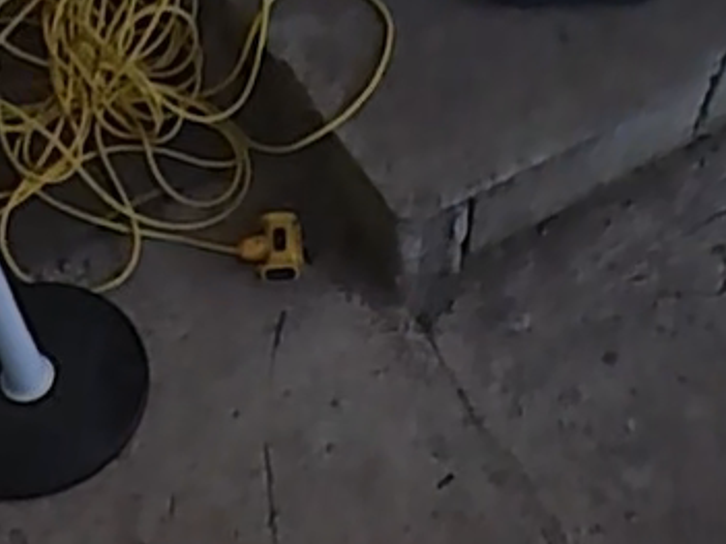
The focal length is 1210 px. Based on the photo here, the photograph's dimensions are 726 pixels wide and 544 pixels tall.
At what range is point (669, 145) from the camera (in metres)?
1.65

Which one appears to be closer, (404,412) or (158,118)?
(404,412)

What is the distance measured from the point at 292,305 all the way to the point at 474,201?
0.938 ft

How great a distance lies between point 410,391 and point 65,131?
1.984ft

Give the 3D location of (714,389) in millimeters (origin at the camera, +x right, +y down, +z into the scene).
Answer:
(448, 150, 1523)

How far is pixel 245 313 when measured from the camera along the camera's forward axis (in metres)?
1.59

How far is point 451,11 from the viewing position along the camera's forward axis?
164.5 cm

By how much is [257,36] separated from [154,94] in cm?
19.3

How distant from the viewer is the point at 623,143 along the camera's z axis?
61.85 inches

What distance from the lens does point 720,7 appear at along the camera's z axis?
5.138ft

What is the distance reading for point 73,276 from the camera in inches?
64.05

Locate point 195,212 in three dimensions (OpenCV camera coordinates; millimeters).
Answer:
(-226, -82, 1648)

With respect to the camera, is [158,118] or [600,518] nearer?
[600,518]

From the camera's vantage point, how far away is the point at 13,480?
1485 mm

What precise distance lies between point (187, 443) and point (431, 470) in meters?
0.30

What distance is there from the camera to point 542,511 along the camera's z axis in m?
1.45

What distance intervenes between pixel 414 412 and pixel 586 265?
31.8 centimetres

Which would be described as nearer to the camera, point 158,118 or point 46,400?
point 46,400

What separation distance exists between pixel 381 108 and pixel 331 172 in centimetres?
10.8

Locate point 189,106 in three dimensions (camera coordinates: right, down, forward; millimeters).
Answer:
(-241, -231, 1686)

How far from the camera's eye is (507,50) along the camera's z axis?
5.178 ft
